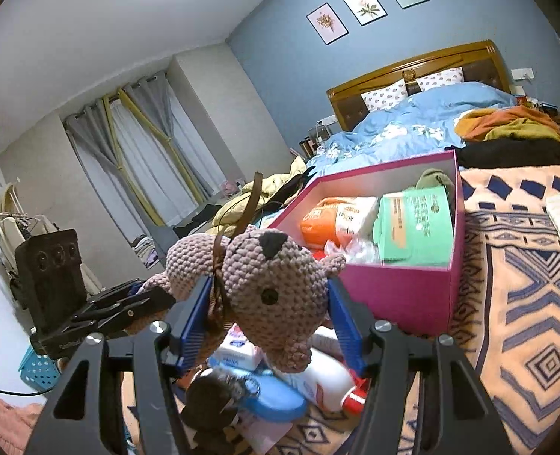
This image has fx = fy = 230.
Camera-to-point at (256, 324) range? [cm] Return JSON. -> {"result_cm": 9.9}
What is the distance between the camera and the point at (234, 244)? [cm] Return JSON. -> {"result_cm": 10.9}
please estimate depth for the point at (249, 137)
[cm] Return JSON. -> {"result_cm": 255.7}
How far does the camera sit from the point at (380, 211)? [cm] Return JSON. -> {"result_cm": 28.5}
Please report the distance between the lens and the point at (283, 56). [cm] Return JSON. -> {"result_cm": 207.3}
Which sits further from the lens, the point at (342, 289) or the point at (333, 112)? Return JSON. -> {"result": "point at (333, 112)"}
